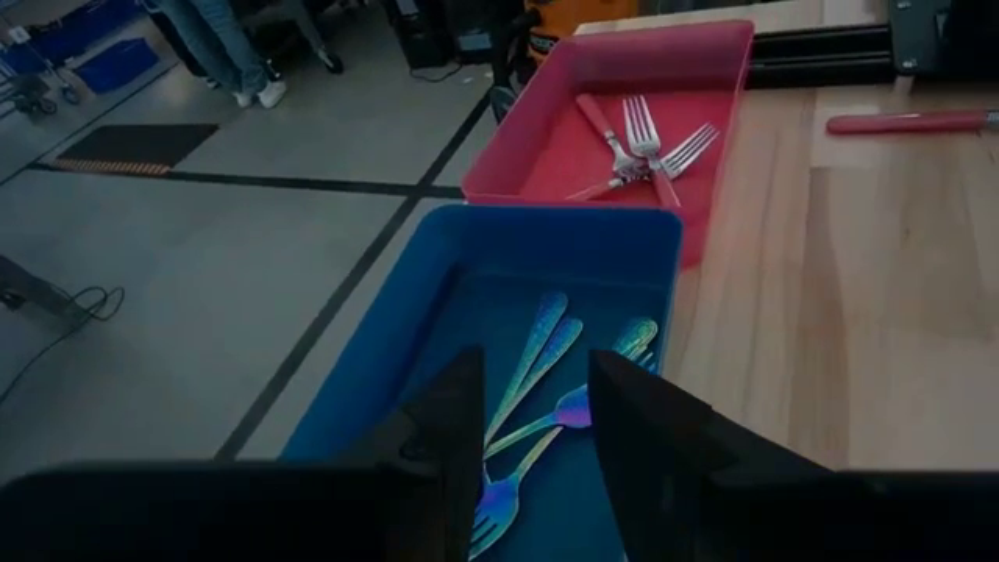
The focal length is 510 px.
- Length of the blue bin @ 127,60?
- 558 mm
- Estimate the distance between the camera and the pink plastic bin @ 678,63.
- 494 mm
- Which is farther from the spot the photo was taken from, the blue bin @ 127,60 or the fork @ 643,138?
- the blue bin
